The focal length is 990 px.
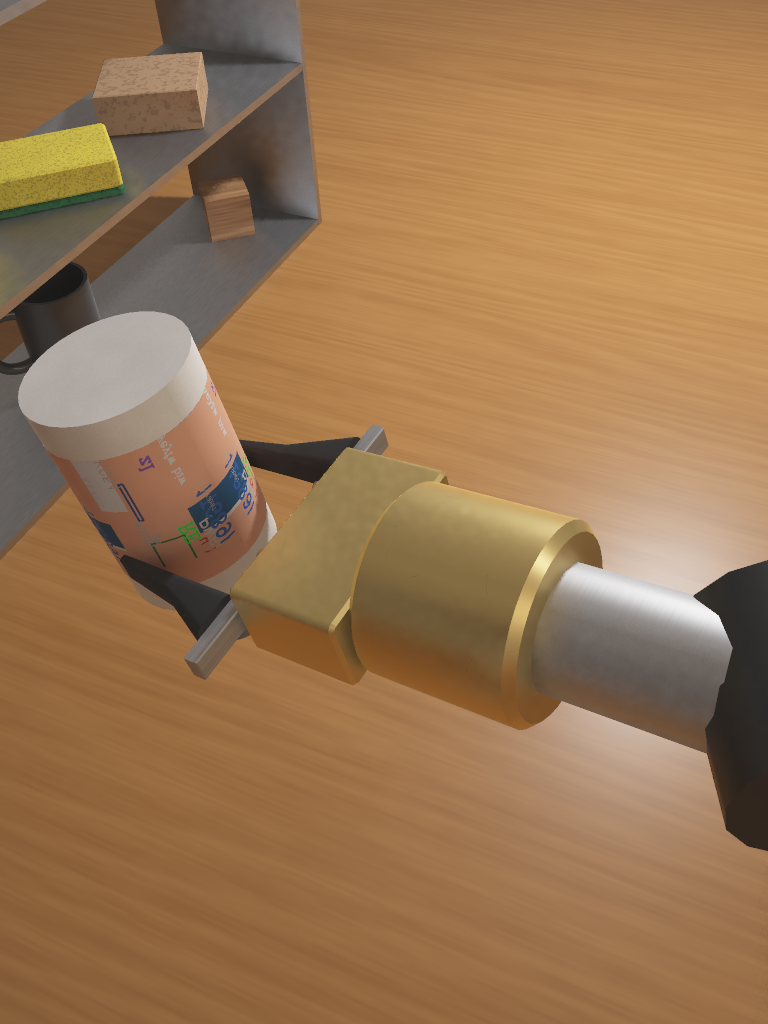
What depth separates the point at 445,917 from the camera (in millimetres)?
529

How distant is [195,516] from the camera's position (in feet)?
1.154

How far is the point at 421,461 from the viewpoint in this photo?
0.780 metres

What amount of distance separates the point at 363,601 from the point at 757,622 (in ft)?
0.366

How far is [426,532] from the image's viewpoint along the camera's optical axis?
0.297 meters

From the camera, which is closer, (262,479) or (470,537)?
(470,537)

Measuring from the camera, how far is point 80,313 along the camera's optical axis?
811 mm

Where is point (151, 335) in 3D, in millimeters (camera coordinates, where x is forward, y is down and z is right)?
(344, -61, -81)

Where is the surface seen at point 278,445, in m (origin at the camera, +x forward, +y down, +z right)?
(0.386, -0.026, -0.041)

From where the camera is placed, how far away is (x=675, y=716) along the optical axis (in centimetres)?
26.6

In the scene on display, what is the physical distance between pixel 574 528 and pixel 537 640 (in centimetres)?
3.6

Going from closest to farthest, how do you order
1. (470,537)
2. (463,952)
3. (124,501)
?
(470,537) → (124,501) → (463,952)

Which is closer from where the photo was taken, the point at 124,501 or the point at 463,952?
the point at 124,501

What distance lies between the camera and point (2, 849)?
56.8 cm

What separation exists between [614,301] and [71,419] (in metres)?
0.697

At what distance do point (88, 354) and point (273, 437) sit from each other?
463 millimetres

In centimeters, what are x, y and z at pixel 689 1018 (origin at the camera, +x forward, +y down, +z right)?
(48.9, 24.9, 15.0)

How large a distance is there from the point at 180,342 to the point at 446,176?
84.0 cm

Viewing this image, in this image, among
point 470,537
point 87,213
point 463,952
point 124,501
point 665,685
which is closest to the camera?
point 665,685

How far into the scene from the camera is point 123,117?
82.2 cm

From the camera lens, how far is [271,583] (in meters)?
0.321

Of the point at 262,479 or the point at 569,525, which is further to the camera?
the point at 262,479

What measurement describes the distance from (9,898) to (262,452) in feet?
1.076
